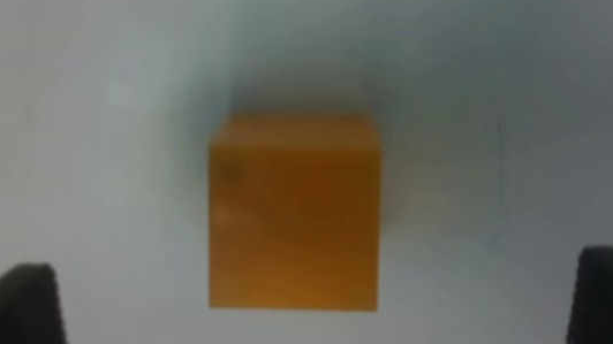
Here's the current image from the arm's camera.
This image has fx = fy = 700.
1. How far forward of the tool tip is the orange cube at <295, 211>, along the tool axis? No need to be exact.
4 cm.
